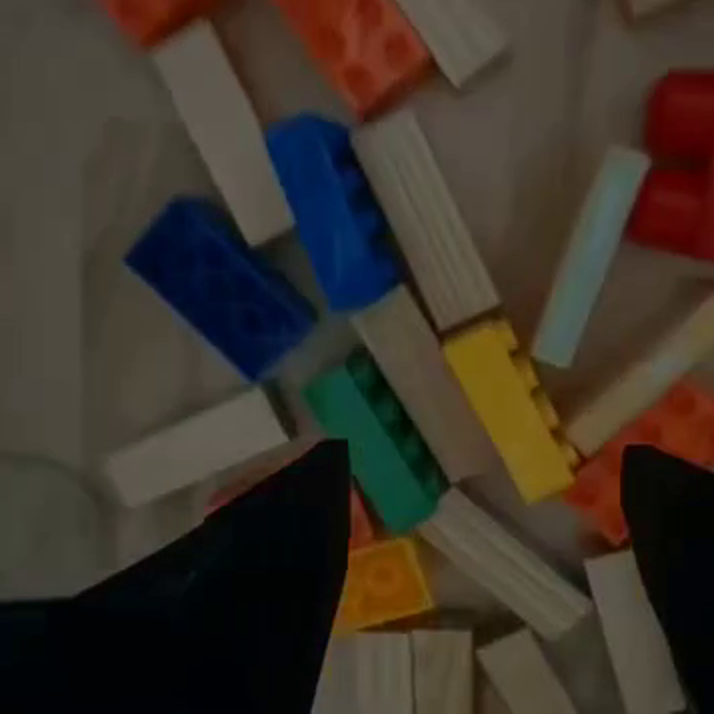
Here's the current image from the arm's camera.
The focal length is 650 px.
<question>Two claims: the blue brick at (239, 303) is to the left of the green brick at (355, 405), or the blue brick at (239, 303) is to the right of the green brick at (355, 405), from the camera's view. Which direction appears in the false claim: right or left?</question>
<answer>right</answer>
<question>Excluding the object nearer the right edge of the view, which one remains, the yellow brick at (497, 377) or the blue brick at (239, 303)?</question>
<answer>the blue brick</answer>
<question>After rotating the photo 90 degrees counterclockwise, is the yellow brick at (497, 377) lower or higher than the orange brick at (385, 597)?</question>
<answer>higher</answer>
